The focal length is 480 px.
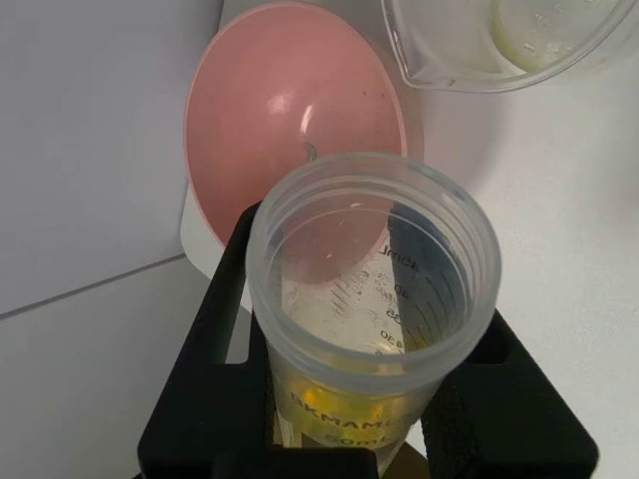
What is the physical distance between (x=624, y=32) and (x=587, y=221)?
0.291 ft

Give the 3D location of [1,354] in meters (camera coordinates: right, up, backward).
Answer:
(-0.233, -0.084, -0.335)

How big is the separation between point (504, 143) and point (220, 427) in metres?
0.240

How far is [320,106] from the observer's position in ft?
0.972

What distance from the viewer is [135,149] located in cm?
34.4

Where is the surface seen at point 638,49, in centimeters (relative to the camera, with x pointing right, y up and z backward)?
(14.3, 8.5, -21.9)

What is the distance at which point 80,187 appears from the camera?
0.321m

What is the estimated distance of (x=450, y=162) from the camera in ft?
0.925

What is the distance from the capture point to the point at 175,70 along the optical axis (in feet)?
1.109

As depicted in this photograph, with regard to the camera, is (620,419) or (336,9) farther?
(336,9)

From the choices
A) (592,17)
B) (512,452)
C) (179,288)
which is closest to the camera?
(512,452)

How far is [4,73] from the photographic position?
0.245 metres

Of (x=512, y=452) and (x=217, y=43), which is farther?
(x=217, y=43)

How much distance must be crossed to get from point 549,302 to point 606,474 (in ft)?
0.336

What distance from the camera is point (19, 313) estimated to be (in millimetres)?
331

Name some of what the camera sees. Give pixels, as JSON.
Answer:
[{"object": "beaker", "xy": [512, 25]}]

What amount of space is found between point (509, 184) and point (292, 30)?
0.143 metres

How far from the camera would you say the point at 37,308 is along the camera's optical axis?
342 mm
